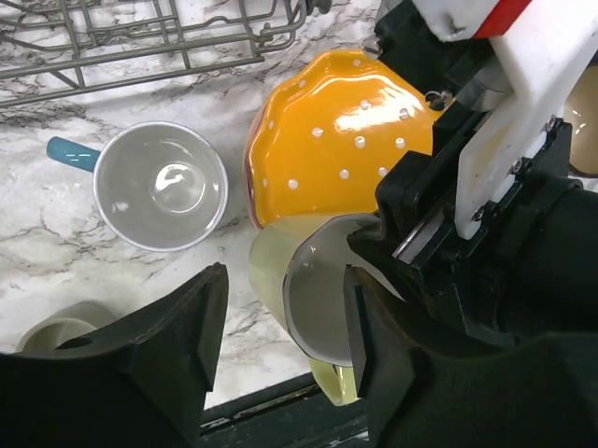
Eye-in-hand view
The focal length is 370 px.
[request] If the gripper were directly over the round blue ceramic mug near [161, 181] but should be over the pale yellow glazed mug near [295, 251], which way should it shift to correct the error, right or left?
[reply] right
[request] If the image were spun half a turn in its own plane, would the round blue ceramic mug near [161, 181] lie to the right or left of the pale yellow glazed mug near [295, 251]?
[reply] right
[request] For the pale yellow glazed mug near [295, 251] and the round blue ceramic mug near [161, 181] to be equally far from the camera by moving only the round blue ceramic mug near [161, 181], should the round blue ceramic mug near [161, 181] go away from the camera or toward the camera?
[reply] toward the camera
[request] Judging sizes from this photo as if everything were the same distance away, would you underestimate or overestimate the size of the pale yellow glazed mug near [295, 251] relative to the round blue ceramic mug near [161, 181]?
[reply] overestimate
